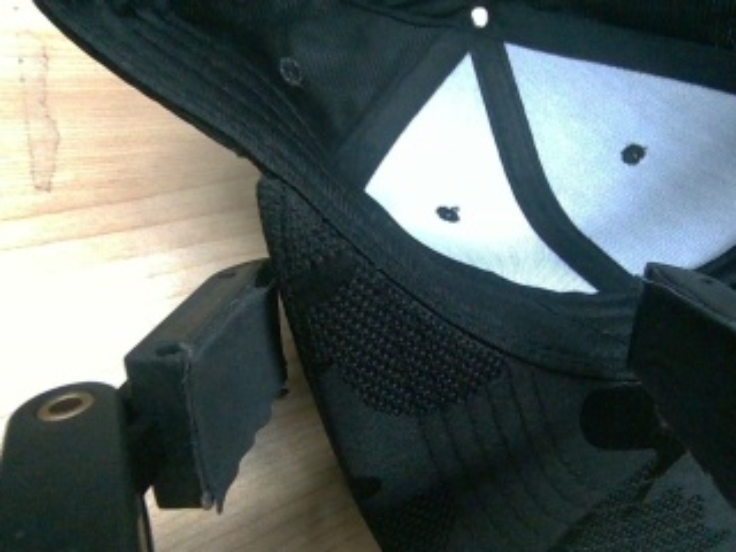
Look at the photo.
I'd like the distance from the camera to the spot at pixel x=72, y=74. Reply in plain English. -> It's roughly 19.1 cm from the lens.
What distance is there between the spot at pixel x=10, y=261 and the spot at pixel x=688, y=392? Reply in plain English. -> About 17.2 cm, straight-line.
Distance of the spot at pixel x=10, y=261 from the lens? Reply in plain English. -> Somewhere near 15.0 cm.
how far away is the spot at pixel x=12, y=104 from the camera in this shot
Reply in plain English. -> 18.0 cm or so.
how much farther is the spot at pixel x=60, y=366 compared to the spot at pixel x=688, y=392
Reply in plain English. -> Roughly 5.9 cm farther from the camera.
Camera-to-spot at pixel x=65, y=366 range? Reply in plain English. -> 13.7 cm or so.
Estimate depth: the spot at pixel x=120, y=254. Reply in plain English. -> About 15.6 cm.
